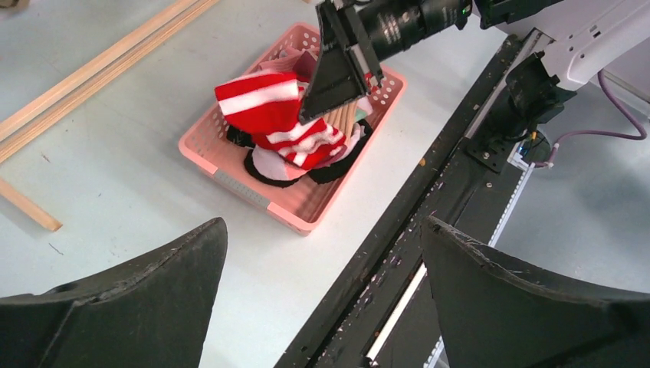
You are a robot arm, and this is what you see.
Is distance camera to point (477, 95) smaller than 100 cm? Write 1 for yes and 0 for no.

1

Is distance camera to point (346, 316) smaller than 31 cm? Write 1 for yes and 0 for no.

0

Is distance camera to point (133, 51) smaller than 90 cm? Write 1 for yes and 0 for no.

1

Is distance camera to point (132, 315) smaller than 3 cm? Write 1 for yes and 0 for no.

0

Is distance camera to point (165, 251) smaller than 8 cm? Write 1 for yes and 0 for no.

0

Is distance camera to point (243, 258) smaller than 30 cm? Write 1 for yes and 0 for no.

0

